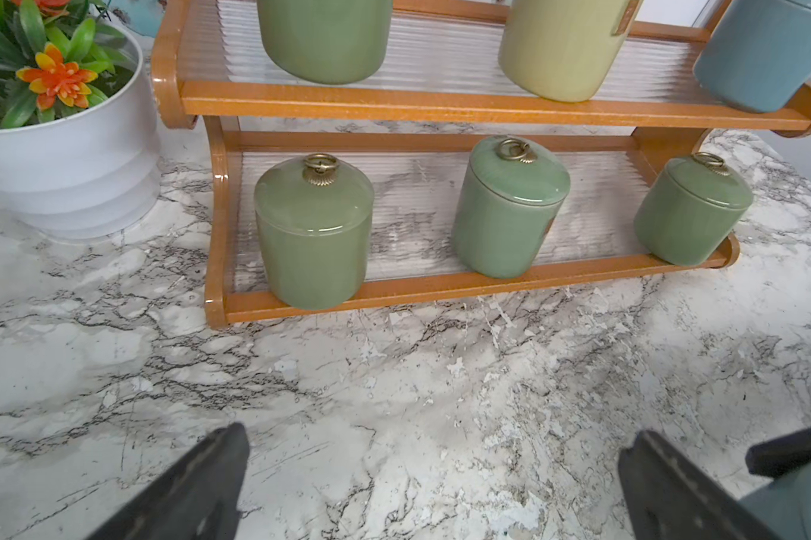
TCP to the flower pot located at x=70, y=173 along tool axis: 0.18 m
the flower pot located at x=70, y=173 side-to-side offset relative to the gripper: left: 0.23 m
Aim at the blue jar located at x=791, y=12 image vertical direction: up
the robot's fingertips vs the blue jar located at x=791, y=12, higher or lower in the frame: lower
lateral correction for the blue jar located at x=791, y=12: right
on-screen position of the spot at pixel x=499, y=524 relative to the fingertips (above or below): below
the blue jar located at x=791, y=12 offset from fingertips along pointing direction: 0.24 m
